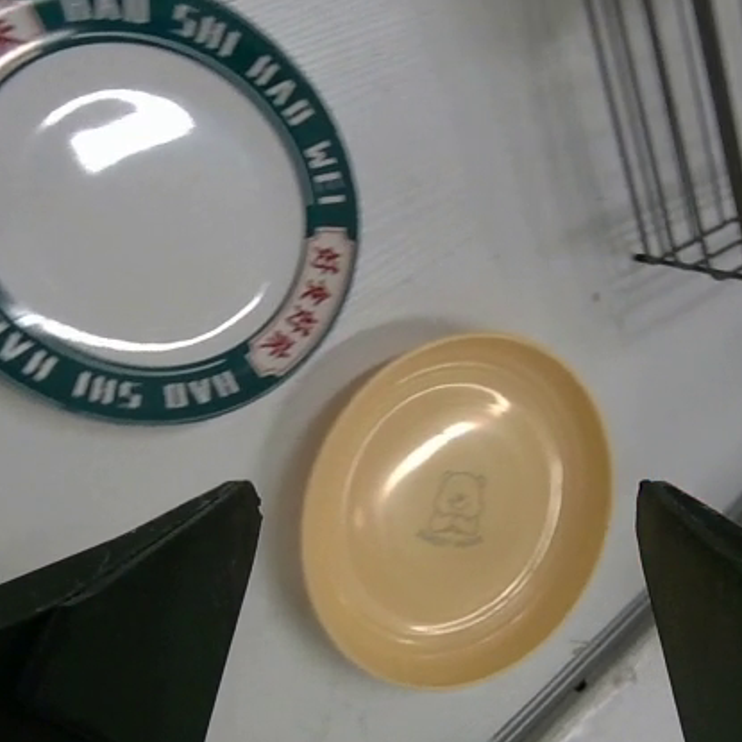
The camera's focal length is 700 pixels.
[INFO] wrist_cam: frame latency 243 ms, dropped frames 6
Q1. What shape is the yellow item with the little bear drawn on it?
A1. It looks oval.

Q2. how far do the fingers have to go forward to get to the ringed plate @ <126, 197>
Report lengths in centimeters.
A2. 17.4

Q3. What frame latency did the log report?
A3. 243 ms

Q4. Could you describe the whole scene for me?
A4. A white plate with a green lettered rim and a yellow dish with a bear drawing sit on a white surface. Part of a dark wire rack shows at the top right, and two dark gripper fingers come in from the lower left and right edges.

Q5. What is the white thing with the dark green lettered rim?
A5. It is a plate.

